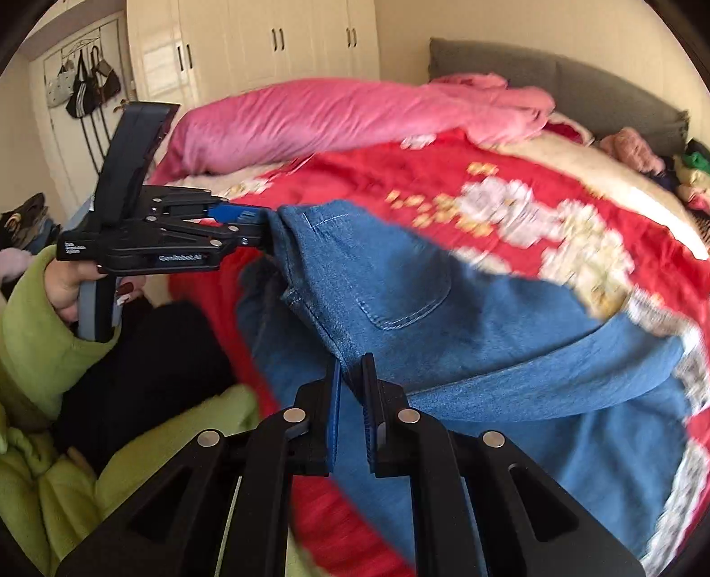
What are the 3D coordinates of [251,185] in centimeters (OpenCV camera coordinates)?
(-18.4, -18.5, 44.7)

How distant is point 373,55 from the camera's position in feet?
7.009

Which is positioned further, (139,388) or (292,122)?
(292,122)

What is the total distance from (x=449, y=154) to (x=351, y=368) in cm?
55.7

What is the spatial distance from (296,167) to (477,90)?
106.5 centimetres

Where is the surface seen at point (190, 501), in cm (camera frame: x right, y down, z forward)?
(-3.6, 4.7, 3.9)

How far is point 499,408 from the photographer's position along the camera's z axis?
0.432 ft

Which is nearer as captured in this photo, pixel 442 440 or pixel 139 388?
pixel 442 440

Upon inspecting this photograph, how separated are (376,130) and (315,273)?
54.7 cm

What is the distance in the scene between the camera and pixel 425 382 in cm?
13.7

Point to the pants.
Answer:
[442,312]

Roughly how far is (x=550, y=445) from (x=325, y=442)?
155mm

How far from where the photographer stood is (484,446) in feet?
0.198

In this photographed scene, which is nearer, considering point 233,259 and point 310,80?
point 233,259

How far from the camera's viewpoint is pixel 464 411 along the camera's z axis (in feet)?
0.429

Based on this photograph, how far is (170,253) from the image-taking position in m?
0.134

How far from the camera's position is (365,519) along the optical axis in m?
0.123

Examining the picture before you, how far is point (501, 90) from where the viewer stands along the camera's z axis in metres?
0.979
